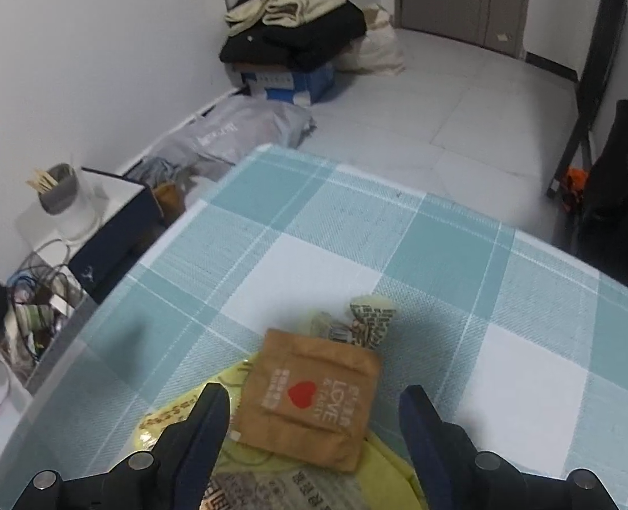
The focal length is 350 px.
Depth reading at point 330,97?
a) 663.2 cm
b) 126.7 cm
c) 220.0 cm
d) 382.0 cm
b
Range to point 388,112?
a) 32.4 cm
b) 222.5 cm
c) 61.6 cm
d) 117.1 cm
d
How far off is point 256,51 from whoever took this picture?
a) 170.8 cm
b) 96.5 cm
b
Distance of point 93,373 from the lens?
a) 11.6 cm
b) 18.5 cm
c) 29.5 cm
b
Roughly how far is point 366,85 from point 173,455 in the actual scene?
a) 242.1 cm
b) 148.0 cm
b
